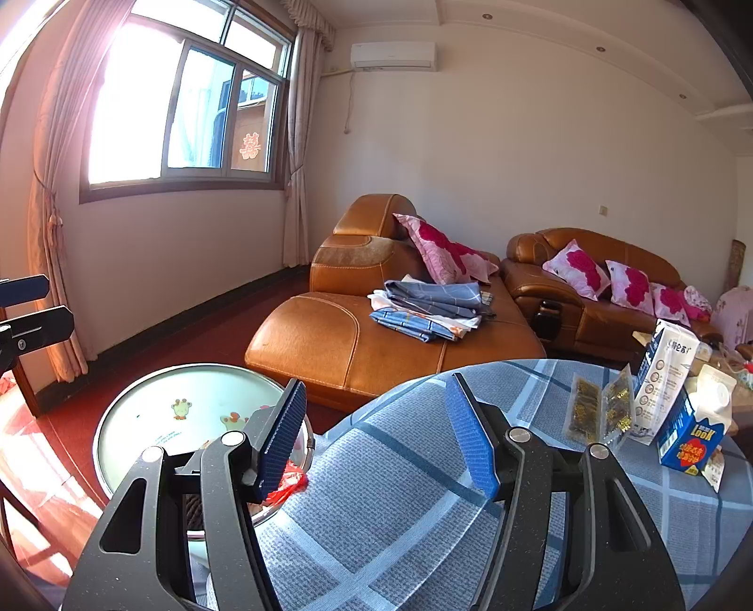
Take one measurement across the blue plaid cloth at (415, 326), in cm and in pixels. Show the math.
Actual span ≈ 28.0 cm
Endpoints: (373, 311), (454, 340)
Span in pixels = sqrt((454 - 373)^2 + (340 - 311)^2) = 86 px
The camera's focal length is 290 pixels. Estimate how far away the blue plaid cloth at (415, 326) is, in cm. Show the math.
Depth = focal length * actual span / span in pixels = 290 * 28.0 / 86 = 94.4 cm
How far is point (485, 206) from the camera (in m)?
2.297
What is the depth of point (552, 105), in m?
1.794
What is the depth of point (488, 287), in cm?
158.0
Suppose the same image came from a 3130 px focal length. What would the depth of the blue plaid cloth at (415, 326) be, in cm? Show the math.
Depth = focal length * actual span / span in pixels = 3130 * 28.0 / 86 = 1019.1 cm
